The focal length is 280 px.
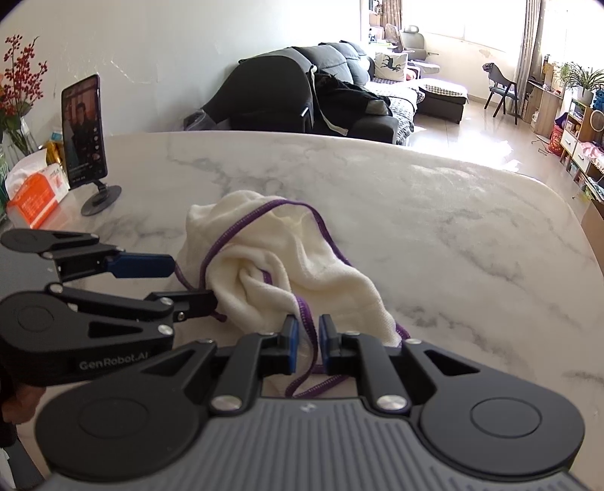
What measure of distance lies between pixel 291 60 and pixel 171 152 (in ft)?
2.560

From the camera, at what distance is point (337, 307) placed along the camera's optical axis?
172mm

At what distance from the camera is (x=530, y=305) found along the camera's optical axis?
0.200 m

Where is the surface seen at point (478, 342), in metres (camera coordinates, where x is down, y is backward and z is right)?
(0.070, -0.184, 0.130)

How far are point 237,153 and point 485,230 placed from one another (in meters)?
0.381

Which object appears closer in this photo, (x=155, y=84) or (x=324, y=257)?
(x=324, y=257)

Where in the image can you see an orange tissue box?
(33, 196)

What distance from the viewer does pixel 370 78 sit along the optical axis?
2398 mm

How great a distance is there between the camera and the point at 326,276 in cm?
17.6

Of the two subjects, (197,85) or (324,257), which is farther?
(197,85)

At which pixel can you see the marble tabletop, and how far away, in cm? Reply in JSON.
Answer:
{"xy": [434, 226], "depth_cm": 28.2}

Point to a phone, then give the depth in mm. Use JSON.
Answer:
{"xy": [83, 130], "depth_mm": 282}

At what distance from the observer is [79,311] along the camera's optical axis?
0.098 meters

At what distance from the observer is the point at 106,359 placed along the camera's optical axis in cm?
8.5

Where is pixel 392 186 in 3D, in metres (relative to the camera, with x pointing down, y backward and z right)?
(-0.083, -0.338, 0.103)

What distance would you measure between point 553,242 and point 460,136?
2.720 meters

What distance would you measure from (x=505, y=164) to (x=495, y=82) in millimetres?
2002

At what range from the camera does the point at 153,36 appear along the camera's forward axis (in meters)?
0.687

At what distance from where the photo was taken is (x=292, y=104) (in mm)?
949

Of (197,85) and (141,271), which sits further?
(197,85)
